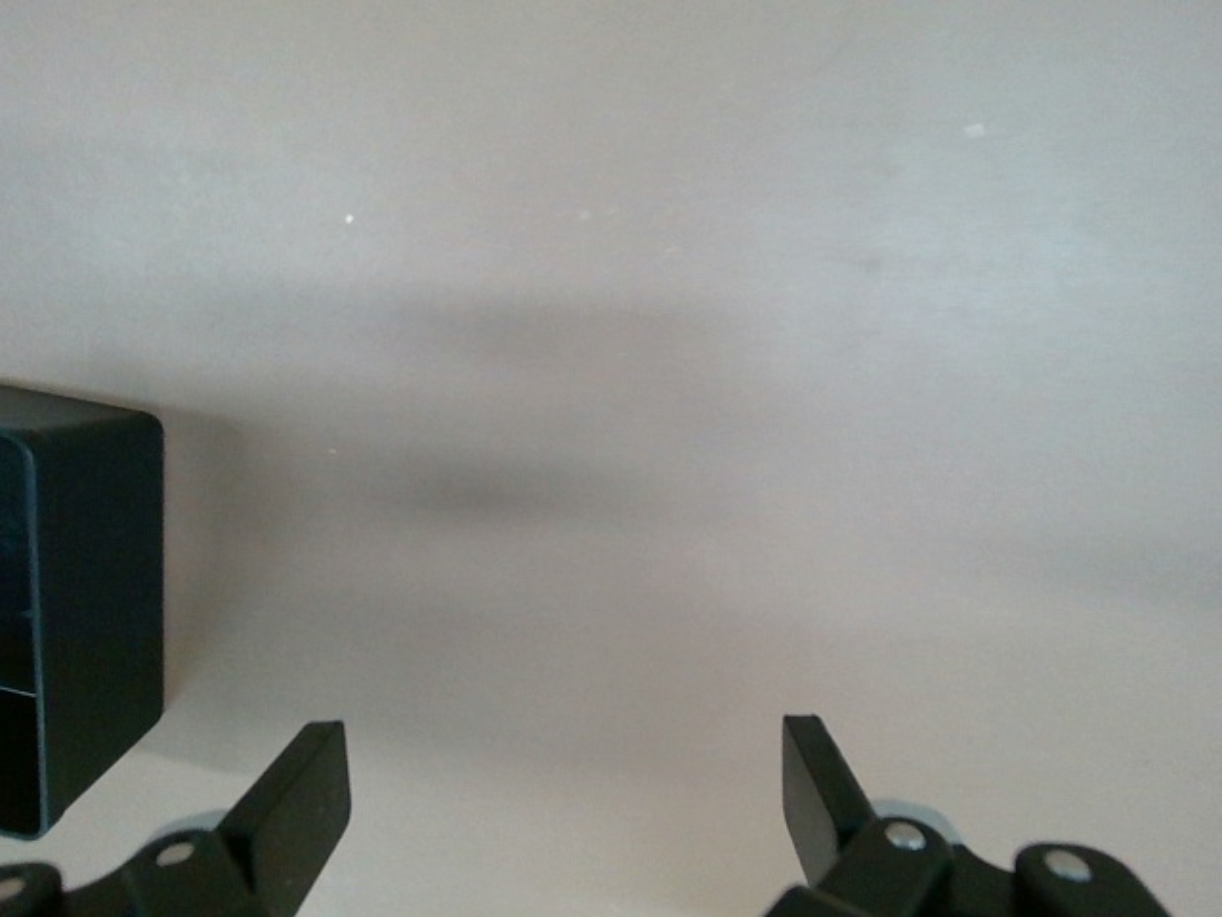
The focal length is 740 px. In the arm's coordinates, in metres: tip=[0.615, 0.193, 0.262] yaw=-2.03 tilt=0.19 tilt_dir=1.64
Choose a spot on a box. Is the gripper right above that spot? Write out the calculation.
Box: at (75, 612)
Where the gripper would land: (670, 467)
Offset right in the image: about -0.319 m
Offset up in the image: about -0.068 m
Image right, in the arm's axes = (cos(yaw), sin(yaw)) = (cos(-2.03), sin(-2.03)) = (-0.443, -0.896)
Image up, in the arm's axes = (-sin(yaw), cos(yaw)) = (0.896, -0.443)
Move = offset right * image right + offset up * image up = -0.319 * (-0.443, -0.896) + (-0.068) * (0.896, -0.443) = (0.080, 0.316) m
Target = tip + move = (0.615, 0.193) + (0.080, 0.316) = (0.695, 0.509) m
Length of the move = sqrt(0.080^2 + 0.316^2) = 0.326 m
Lined up (within 0.02 m)? 0.326 >= 0.02, so no
